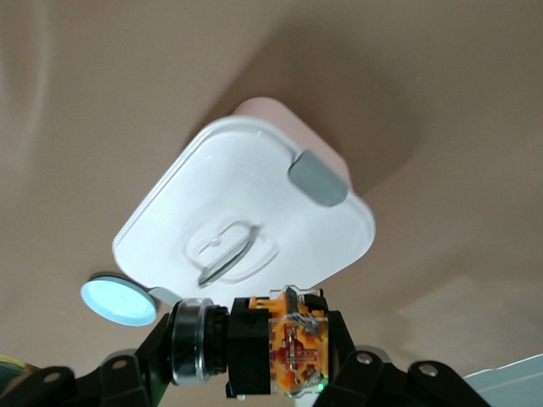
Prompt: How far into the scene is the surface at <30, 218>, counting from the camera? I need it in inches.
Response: Roughly 26.0 inches from the viewpoint.

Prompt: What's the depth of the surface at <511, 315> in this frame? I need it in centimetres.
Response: 65.1 centimetres from the camera.

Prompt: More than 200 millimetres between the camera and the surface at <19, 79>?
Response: Yes.

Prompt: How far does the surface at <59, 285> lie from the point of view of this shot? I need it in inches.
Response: Roughly 31.7 inches from the viewpoint.

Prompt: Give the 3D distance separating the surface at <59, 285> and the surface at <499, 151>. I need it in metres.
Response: roughly 0.954 metres

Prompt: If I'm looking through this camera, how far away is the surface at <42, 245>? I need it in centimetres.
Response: Roughly 71.3 centimetres from the viewpoint.

